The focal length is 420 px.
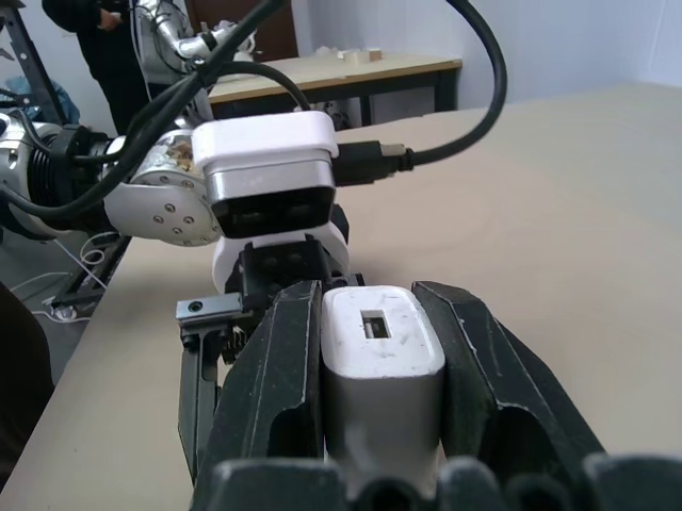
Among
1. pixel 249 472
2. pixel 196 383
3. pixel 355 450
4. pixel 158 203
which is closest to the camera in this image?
pixel 249 472

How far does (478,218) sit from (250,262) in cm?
23.4

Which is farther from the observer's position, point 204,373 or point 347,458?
point 204,373

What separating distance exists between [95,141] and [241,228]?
6.02 inches

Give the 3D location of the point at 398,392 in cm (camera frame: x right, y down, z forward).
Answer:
(1.1, 2.3, 7.0)

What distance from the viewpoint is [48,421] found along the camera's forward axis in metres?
0.207

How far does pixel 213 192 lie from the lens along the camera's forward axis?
138mm

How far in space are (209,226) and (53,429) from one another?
0.433 ft

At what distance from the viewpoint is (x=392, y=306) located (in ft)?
0.285

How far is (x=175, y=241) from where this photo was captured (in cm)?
27.1

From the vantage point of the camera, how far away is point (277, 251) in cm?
18.9

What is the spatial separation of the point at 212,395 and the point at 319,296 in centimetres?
7.9

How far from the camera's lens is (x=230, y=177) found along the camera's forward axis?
0.450ft

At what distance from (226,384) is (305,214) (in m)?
0.113

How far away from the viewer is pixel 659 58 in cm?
69.9

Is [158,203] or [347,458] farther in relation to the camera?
[158,203]

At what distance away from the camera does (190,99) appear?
14.7 cm

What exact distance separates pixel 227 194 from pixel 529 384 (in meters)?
0.107

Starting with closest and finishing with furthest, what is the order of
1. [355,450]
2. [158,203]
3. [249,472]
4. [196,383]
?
[249,472], [355,450], [196,383], [158,203]

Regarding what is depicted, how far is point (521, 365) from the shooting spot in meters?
0.064

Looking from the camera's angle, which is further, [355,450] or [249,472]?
[355,450]

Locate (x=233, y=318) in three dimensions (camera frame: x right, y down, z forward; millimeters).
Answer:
(-40, 25, 166)

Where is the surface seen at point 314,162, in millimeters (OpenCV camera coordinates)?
(-7, -31, 140)
